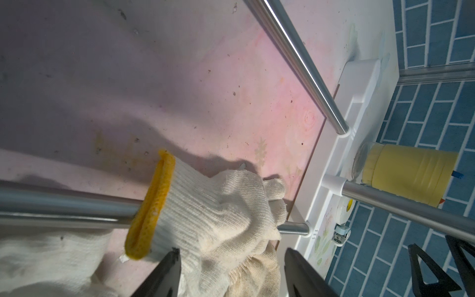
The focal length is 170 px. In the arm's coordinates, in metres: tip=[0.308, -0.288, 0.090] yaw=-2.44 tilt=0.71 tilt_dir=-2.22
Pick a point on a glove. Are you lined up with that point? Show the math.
Glove: pixel (218, 217)
Where the gripper would land if lowered vertically: (205, 225)
Offset right in the picture ≈ 0.011 m
Offset up in the picture ≈ 0.002 m
Picture right, in the arm's axes = (cos(yaw), sin(yaw)) = (cos(-2.44), sin(-2.44)) = (-0.764, -0.645)
Picture up, in the arm's axes = (-sin(yaw), cos(yaw)) = (0.645, -0.764)
Move = offset right × picture right + offset up × picture up = 0.011 × (-0.764, -0.645) + 0.002 × (0.645, -0.764) = (-0.007, -0.009) m
Target = tip + move = (0.308, -0.288) + (-0.007, -0.009) = (0.301, -0.297) m
Distance to move = √((-0.007)² + (-0.009)²) = 0.011 m
Lined up (within 0.02 m)? 0.011 < 0.02, so yes
